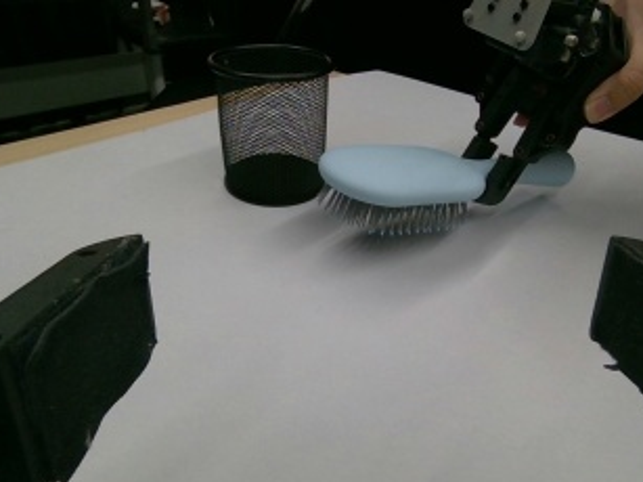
> If rows were numbered upward starting from the bottom edge, which of the light blue hairbrush or the cup would be in a lower-numbered row?
The light blue hairbrush
> Once the picture is given a quarter turn to the left, is the light blue hairbrush positioned lower or higher than the cup?
Higher
> Is it wrong to say the cup isn't to the left of the light blue hairbrush?
Yes
